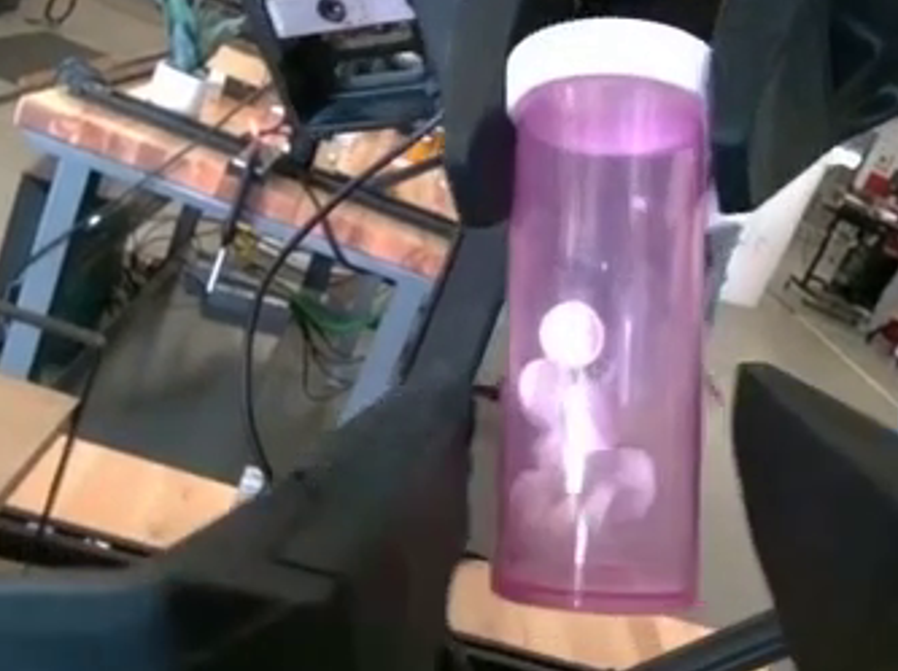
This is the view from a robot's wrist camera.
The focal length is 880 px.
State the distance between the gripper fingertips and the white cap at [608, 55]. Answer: around 4.6 cm
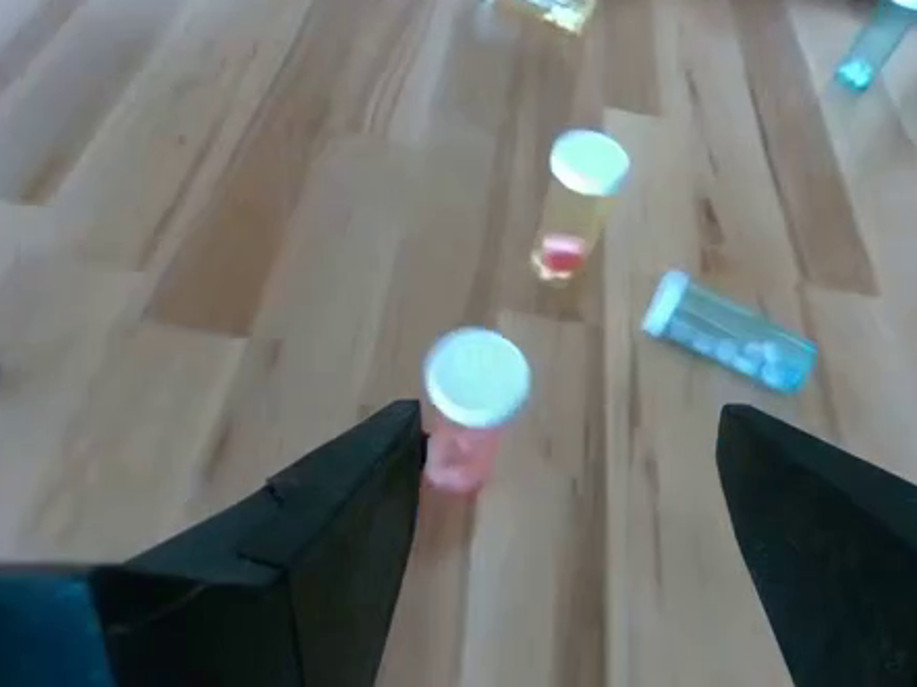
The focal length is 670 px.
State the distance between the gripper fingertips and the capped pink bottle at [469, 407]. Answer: around 6.6 cm
